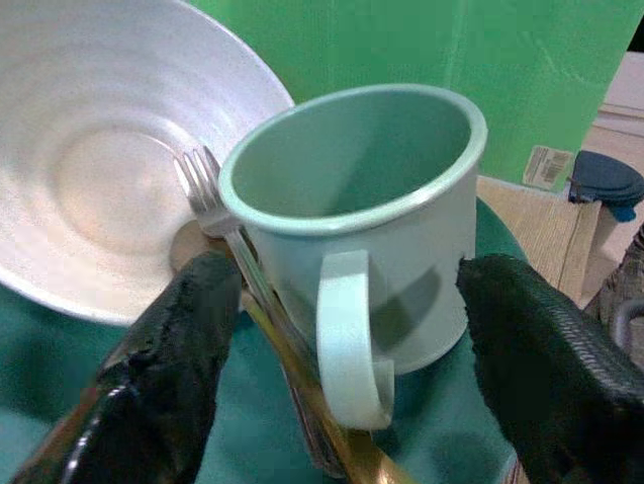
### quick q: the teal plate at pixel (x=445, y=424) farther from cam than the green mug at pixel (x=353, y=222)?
Yes.

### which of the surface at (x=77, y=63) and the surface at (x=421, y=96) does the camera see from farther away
The surface at (x=77, y=63) is the farther one.

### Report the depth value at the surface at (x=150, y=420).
Maybe 6.1 cm.

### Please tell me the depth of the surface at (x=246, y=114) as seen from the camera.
Approximately 21.9 cm.

